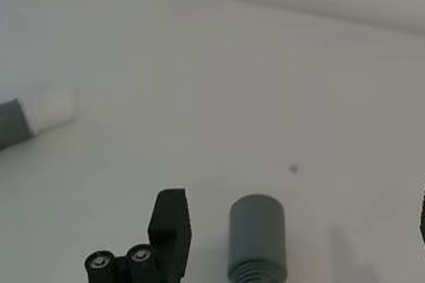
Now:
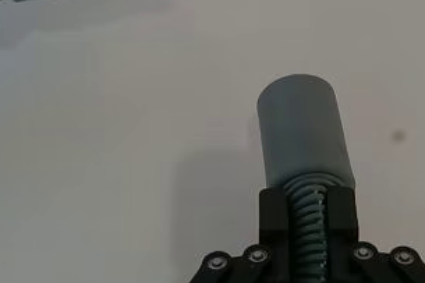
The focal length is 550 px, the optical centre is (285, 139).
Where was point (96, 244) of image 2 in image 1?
out of view
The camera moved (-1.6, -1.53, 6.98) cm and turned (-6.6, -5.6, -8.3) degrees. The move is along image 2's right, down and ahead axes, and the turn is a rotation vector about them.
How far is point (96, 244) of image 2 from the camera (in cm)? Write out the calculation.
Same point in image 1: out of view, so can't triangulate
Estimated depth: about 21.3 cm
